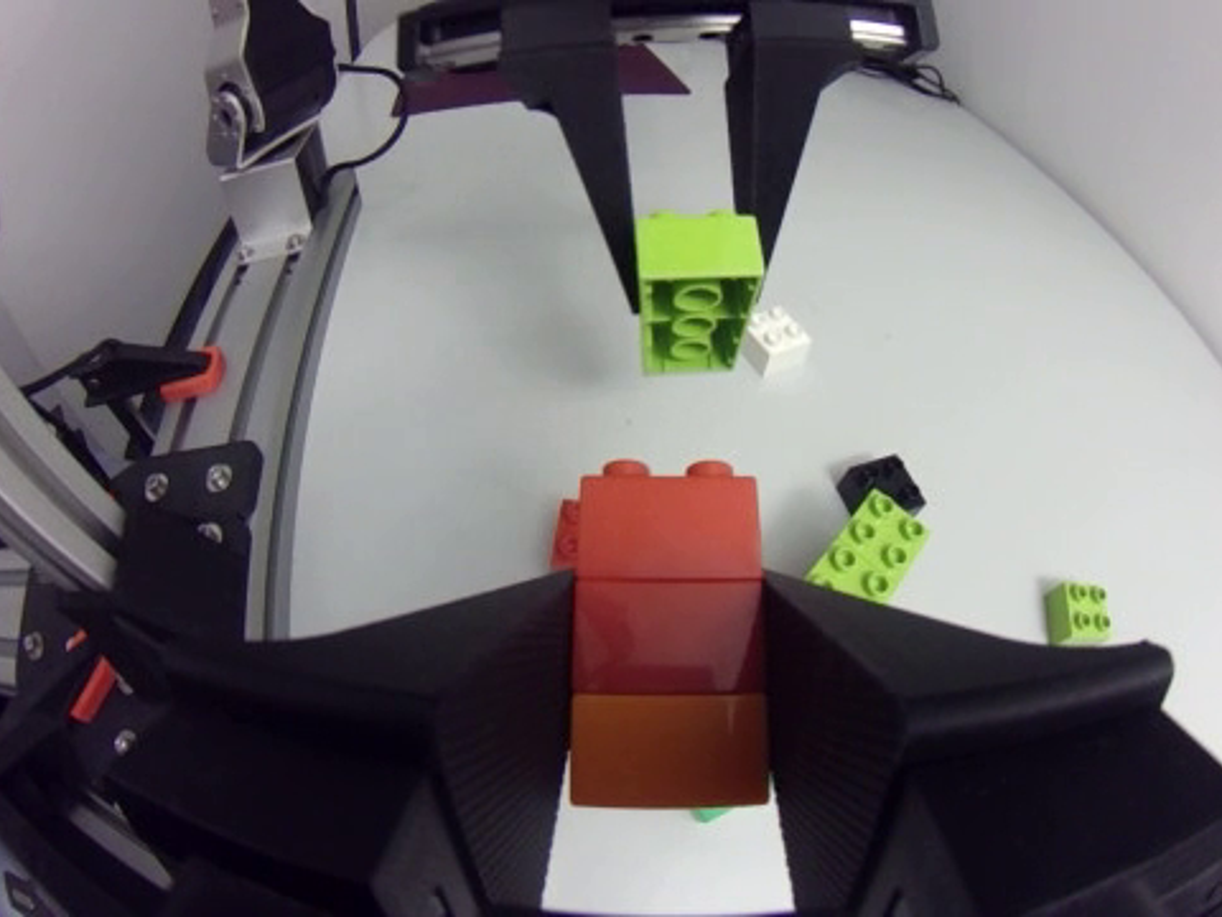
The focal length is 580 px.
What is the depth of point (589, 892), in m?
0.161
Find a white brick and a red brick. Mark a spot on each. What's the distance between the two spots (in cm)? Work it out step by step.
White brick: pixel (775, 342), depth ≈ 31.5 cm
Red brick: pixel (665, 551), depth ≈ 10.0 cm
Difference across the image ≈ 8.9 cm
Depth difference = 31.5 - 10.0 = 21.5 cm
Straight-line distance = √(difference across the image² + depth difference²) = √(8.9² + 21.5²) = 23.3 cm
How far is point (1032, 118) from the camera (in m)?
0.684
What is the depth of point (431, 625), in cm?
6.3
